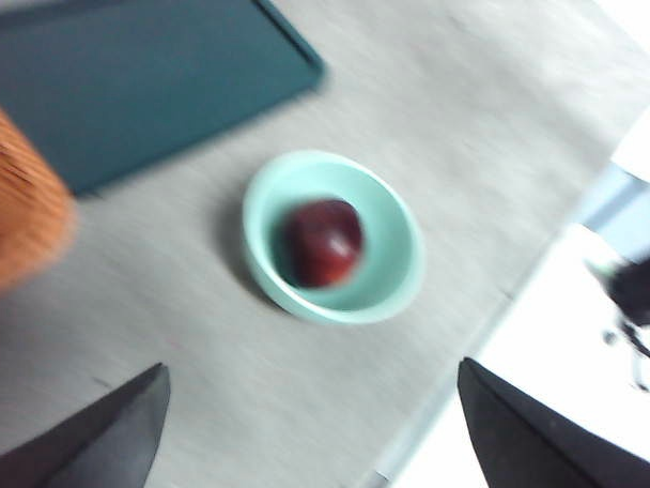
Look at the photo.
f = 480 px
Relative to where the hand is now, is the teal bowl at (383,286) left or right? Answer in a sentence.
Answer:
To bring the tool in line with the teal bowl at (383,286), nudge it right.
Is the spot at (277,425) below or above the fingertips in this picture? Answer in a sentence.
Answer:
The spot at (277,425) appears below the fingertips in the picture.
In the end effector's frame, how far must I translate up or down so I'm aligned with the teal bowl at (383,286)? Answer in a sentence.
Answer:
For the arm to point straight at the teal bowl at (383,286), its up/down shift in the tool frame is 6.3 centimeters down.
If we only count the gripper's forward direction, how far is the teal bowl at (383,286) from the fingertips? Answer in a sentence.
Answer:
Along where the gripper points, the separation between its tips and the teal bowl at (383,286) is 19.8 centimeters.
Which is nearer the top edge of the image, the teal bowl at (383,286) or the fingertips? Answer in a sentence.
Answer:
The teal bowl at (383,286) is closer to the top edge than the fingertips.
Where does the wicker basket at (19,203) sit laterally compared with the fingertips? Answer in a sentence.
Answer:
Measured sideways from the fingers, the position of the wicker basket at (19,203) is 15.0 centimeters to the left.
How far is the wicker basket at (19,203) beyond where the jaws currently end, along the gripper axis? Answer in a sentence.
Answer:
The approach-axis offset between the TCP and the wicker basket at (19,203) is 13.5 centimeters.
